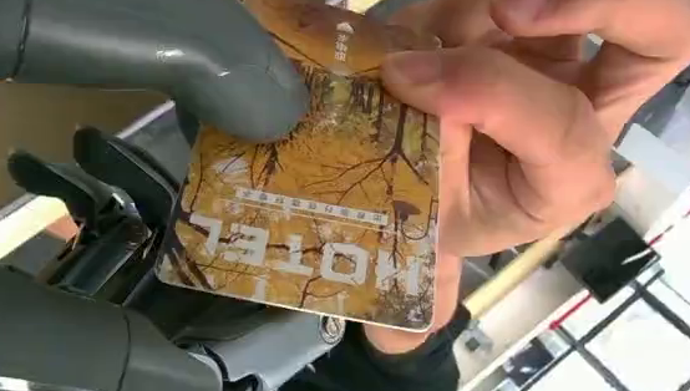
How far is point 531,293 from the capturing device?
3021 mm

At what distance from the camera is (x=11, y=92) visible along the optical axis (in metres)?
0.379

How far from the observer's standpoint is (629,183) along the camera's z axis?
314.5cm

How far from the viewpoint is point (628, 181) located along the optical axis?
3.143m
